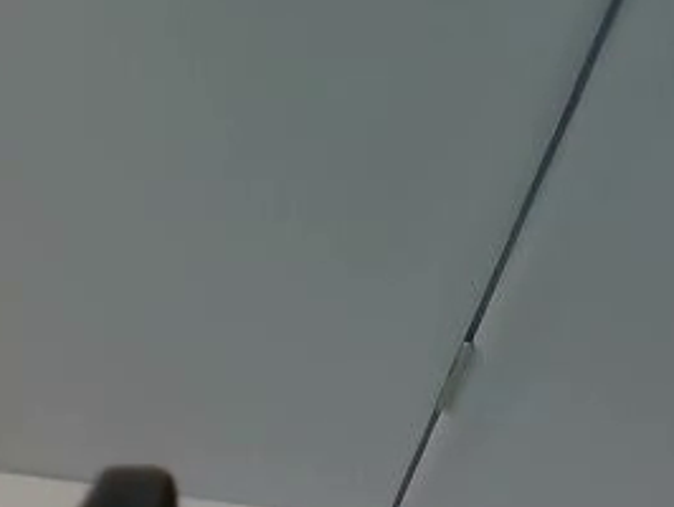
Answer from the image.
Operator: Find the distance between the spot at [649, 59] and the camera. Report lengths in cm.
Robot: Approx. 53.9 cm
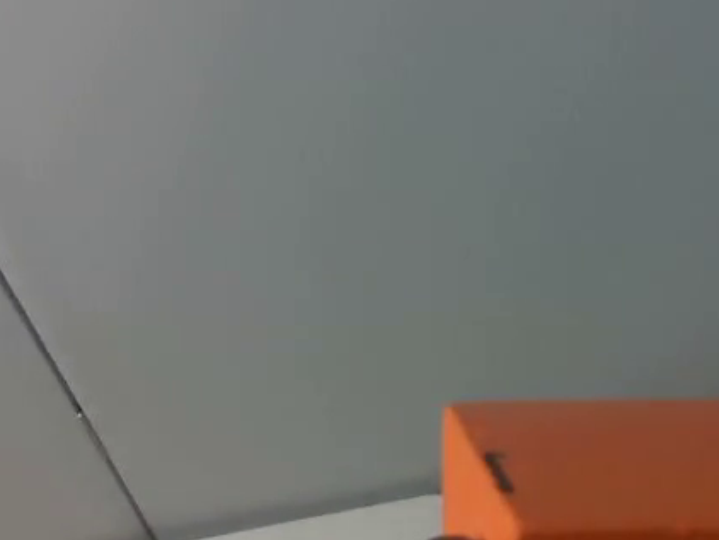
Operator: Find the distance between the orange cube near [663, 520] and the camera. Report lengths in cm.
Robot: Approx. 10.7 cm
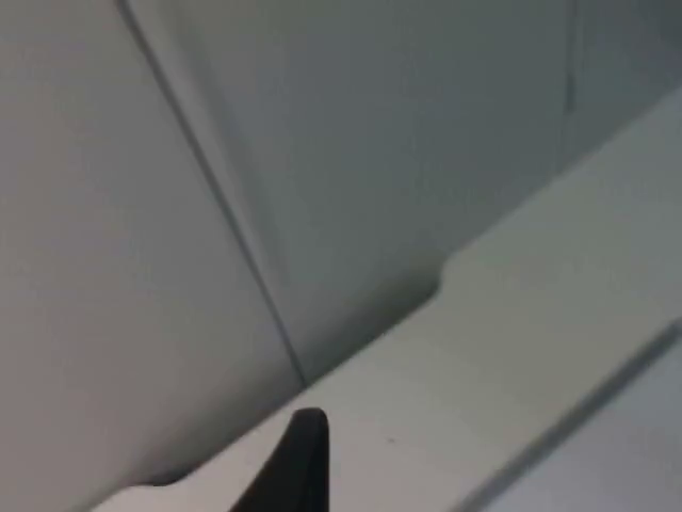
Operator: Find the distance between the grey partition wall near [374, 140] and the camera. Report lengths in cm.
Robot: Approx. 58.9 cm
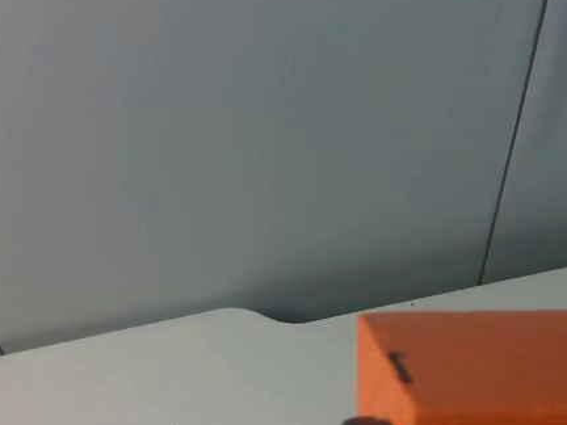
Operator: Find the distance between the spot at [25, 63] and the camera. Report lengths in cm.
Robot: Approx. 44.5 cm
